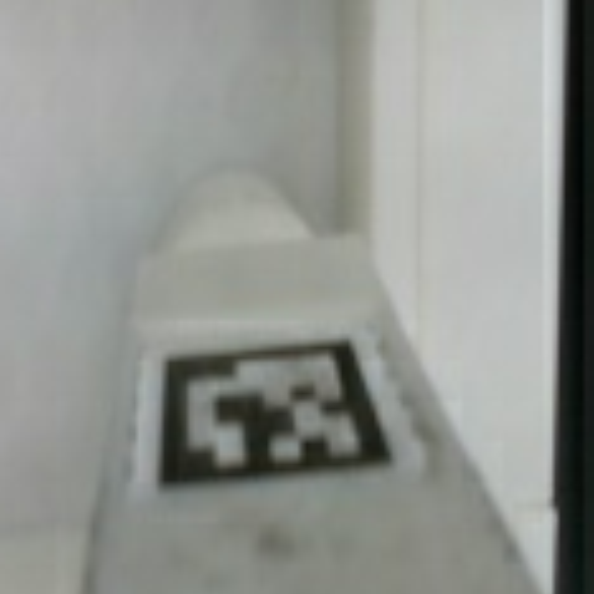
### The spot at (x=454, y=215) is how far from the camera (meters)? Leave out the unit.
0.118

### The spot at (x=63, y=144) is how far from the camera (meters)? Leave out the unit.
0.135

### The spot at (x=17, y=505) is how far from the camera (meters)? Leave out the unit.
0.140

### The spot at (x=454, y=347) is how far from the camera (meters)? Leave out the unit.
0.119

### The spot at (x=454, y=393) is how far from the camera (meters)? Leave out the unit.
0.120

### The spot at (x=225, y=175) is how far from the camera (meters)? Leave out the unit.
0.138

